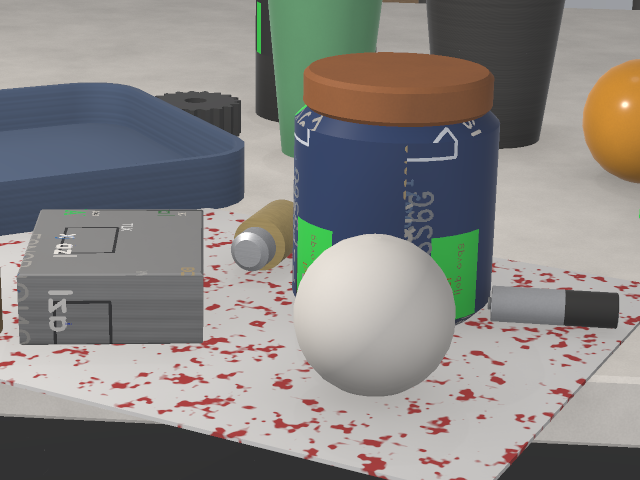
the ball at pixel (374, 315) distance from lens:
0.500 m.
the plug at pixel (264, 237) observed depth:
0.645 m.
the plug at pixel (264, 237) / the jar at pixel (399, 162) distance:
0.101 m.
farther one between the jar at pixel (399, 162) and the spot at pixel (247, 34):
The spot at pixel (247, 34).
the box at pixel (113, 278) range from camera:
0.566 m.
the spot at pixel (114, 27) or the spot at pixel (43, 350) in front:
The spot at pixel (43, 350).
